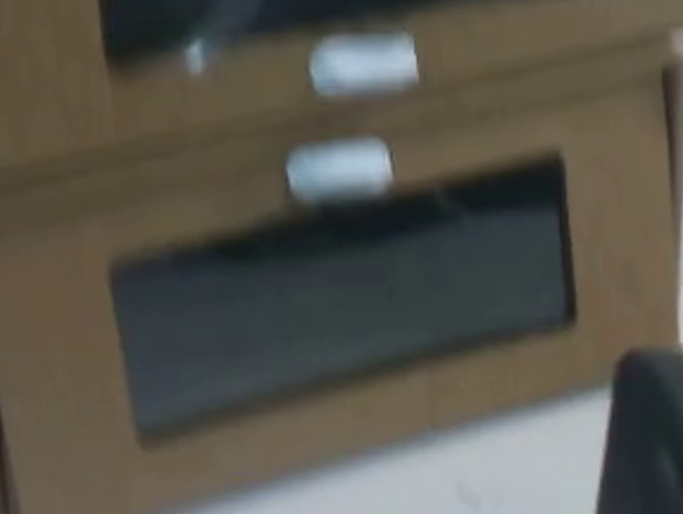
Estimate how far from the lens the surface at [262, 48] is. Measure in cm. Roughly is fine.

~48 cm

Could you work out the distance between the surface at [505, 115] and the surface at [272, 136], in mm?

~91 mm

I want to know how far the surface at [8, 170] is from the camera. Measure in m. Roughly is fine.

~0.45 m

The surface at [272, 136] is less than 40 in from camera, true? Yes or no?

Yes

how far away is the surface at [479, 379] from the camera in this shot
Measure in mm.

~571 mm

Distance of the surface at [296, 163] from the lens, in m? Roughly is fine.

~0.50 m

